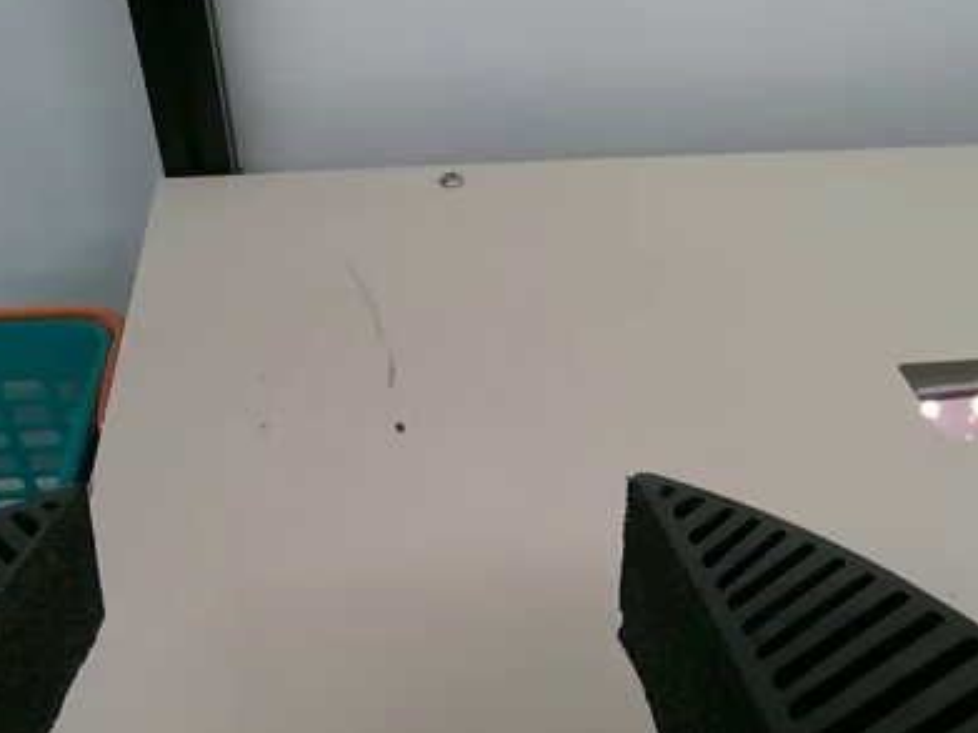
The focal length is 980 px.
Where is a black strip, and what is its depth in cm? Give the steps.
Position in the image: (166, 33)
Endpoints: (138, 47), (212, 32)
Apparent span = sqrt((212 - 138)**2 + (47 - 32)**2) = 76 px
Physical span ~ 4.0 cm
Distance = focal length * physical span / apparent span = 980 * 4.0 / 76 = 51.6 cm
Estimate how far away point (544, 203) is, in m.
0.535
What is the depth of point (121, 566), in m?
0.371
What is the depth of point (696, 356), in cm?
45.2
